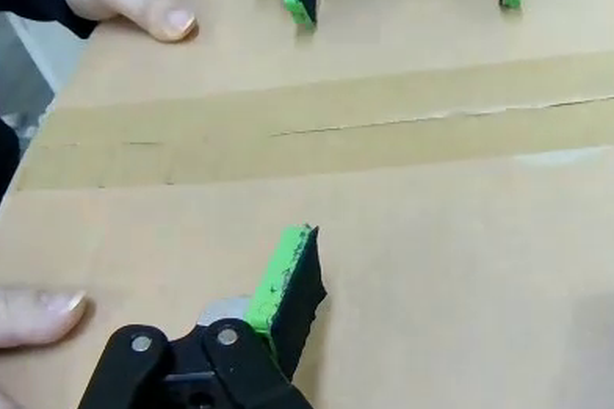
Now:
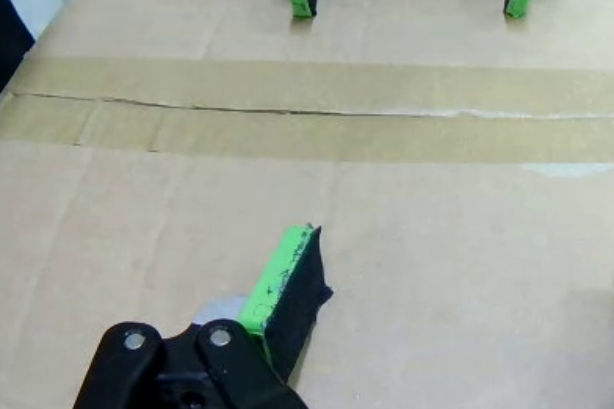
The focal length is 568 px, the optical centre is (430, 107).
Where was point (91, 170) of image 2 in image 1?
[114, 206]
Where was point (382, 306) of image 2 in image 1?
[386, 305]
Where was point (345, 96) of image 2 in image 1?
[342, 110]
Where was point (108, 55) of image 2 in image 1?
[123, 98]
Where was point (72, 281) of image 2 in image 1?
[104, 309]
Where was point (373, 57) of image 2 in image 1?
[367, 69]
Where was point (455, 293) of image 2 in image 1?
[453, 287]
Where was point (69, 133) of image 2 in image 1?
[92, 175]
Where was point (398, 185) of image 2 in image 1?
[396, 190]
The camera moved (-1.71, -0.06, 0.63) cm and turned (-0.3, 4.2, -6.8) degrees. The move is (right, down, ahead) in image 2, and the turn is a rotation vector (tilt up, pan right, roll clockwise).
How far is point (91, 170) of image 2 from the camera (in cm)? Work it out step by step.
Same point in image 1: (114, 206)
Lens distortion: too large to triangulate
Depth ~ 17.1 cm
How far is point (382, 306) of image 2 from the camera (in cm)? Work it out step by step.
Same point in image 1: (386, 305)
Lens distortion: too large to triangulate
Depth ~ 14.4 cm
